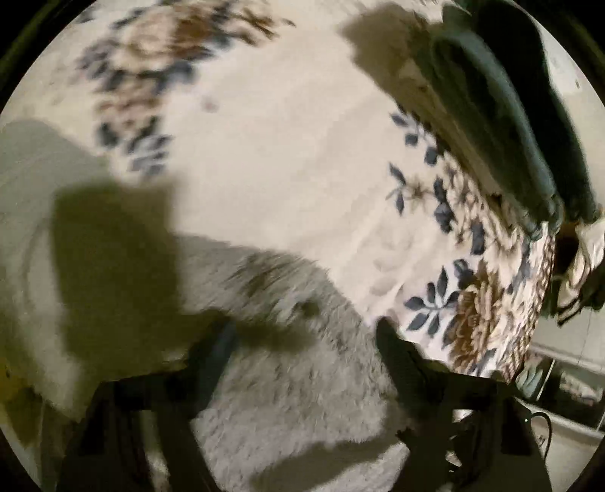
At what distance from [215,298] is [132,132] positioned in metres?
0.130

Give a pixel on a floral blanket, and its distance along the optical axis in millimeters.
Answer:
[272, 159], 140 millimeters

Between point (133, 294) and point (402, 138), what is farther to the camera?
point (402, 138)

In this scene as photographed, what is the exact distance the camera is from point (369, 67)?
151mm

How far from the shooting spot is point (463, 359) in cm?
20.8

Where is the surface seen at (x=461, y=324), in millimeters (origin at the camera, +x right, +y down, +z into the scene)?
(171, 71, 205)

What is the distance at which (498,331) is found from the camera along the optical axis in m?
0.230

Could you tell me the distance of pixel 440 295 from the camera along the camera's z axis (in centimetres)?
19.0

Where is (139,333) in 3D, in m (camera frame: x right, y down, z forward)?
(-0.108, 0.049, 0.121)

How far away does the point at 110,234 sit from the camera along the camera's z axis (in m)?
0.113

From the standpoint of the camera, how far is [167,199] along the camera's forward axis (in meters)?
0.124

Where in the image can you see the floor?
[569, 337]

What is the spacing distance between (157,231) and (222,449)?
7.07 inches

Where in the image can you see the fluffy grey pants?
(287,363)

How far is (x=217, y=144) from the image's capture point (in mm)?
129

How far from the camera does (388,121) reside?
15.8 cm

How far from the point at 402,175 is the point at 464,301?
0.493ft

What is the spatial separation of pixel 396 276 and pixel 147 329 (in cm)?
18.4
